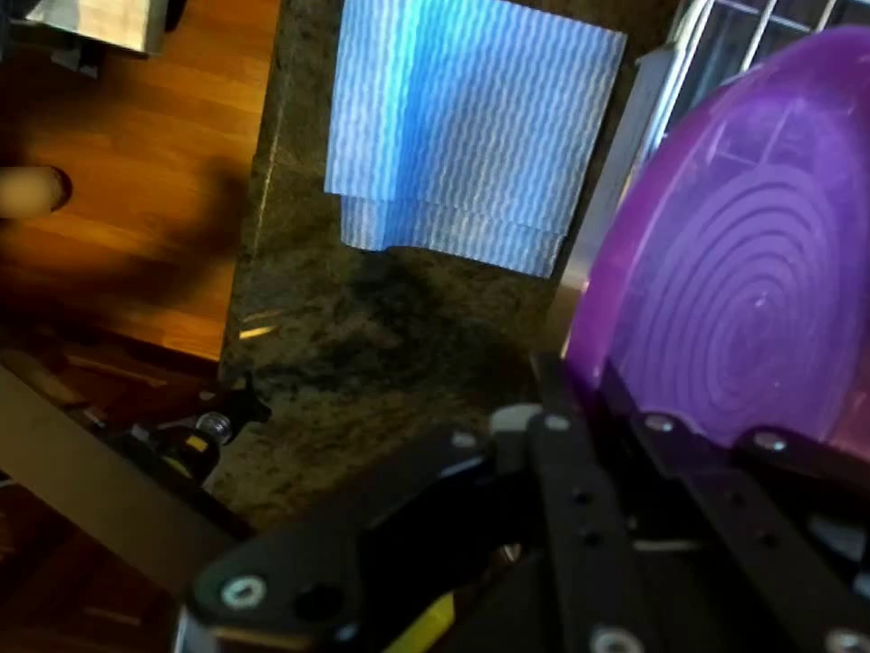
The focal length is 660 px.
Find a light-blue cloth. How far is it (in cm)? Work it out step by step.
Location: (471, 92)
Endpoints: (332, 109), (591, 148)
Apparent span = sqrt((591 - 332)**2 + (148 - 109)**2) = 262 px
Actual span ~ 16.5 cm
Depth = focal length * actual span / apparent span = 660 * 16.5 / 262 = 41.6 cm
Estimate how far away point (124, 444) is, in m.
0.287
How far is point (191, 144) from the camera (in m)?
1.360
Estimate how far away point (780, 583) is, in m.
0.077
